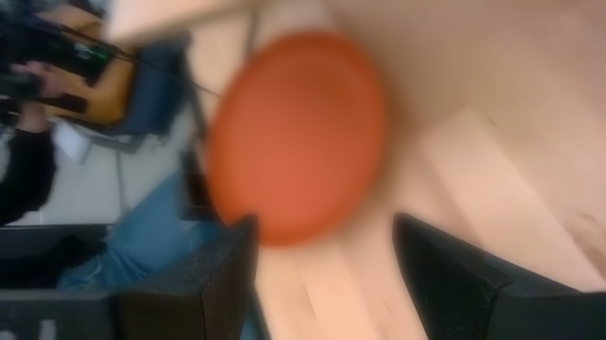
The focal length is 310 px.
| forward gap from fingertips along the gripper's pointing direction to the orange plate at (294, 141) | 7.4 inches |
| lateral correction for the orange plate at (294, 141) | left |
